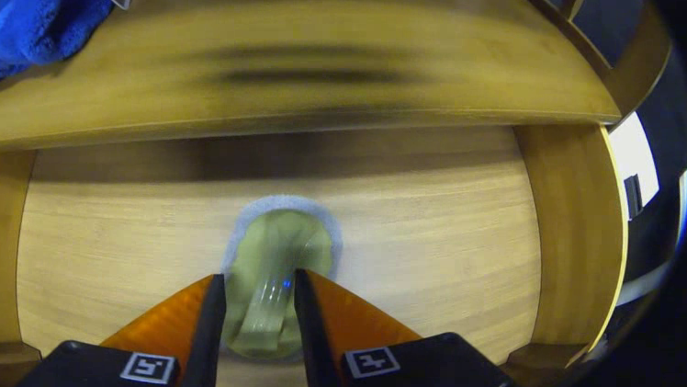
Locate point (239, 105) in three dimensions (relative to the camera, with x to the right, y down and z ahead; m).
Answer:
(-0.040, -0.040, 0.108)

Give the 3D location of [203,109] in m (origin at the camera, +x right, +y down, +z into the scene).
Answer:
(-0.054, -0.038, 0.105)

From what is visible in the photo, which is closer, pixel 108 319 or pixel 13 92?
pixel 13 92

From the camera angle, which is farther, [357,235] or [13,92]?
[357,235]

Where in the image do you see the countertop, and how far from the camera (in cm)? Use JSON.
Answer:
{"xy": [359, 85], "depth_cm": 12.0}

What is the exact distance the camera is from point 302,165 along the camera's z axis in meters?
0.24

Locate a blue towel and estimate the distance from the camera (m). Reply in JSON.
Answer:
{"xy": [38, 2], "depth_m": 0.056}

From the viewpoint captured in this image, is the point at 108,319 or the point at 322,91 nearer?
the point at 322,91

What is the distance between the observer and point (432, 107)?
122mm

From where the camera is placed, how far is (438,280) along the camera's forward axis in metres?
0.23

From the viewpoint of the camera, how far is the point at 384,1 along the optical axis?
150 millimetres

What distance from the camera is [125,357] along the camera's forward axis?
5.5cm

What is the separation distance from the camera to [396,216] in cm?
24.2

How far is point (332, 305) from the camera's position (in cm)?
11.8

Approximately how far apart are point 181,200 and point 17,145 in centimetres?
14.0

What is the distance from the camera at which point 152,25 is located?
0.391 feet

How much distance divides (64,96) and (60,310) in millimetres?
223

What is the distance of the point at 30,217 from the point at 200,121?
0.26 m

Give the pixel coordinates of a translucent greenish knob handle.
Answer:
(281, 245)

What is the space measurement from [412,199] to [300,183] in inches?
3.73
